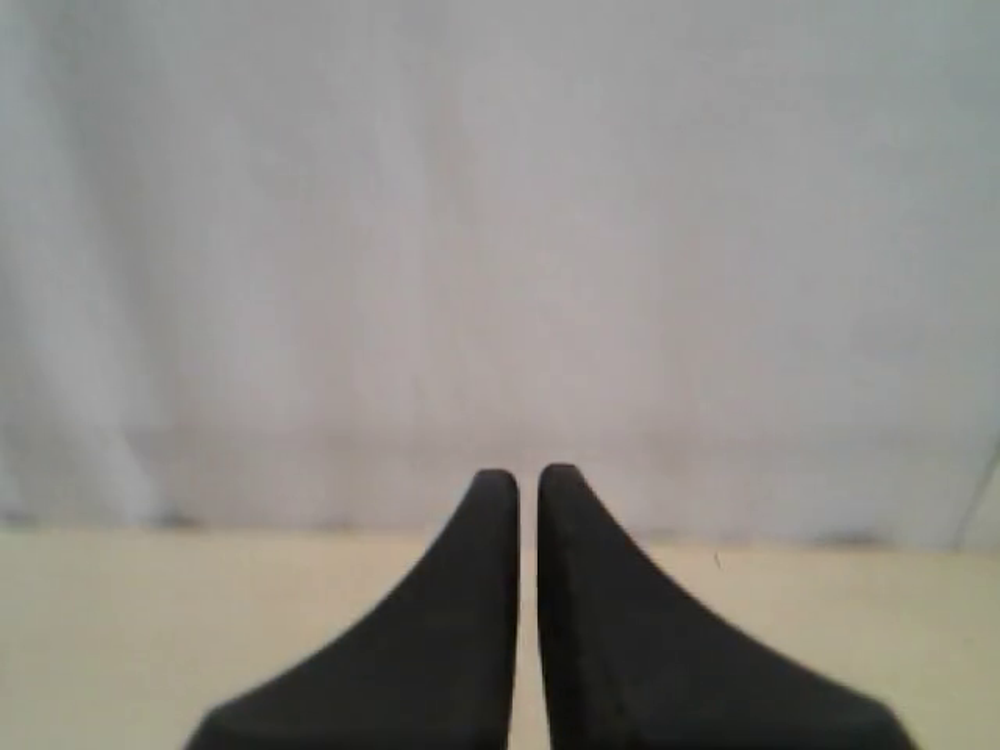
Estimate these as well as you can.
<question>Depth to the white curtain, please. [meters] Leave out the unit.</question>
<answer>0.520</answer>
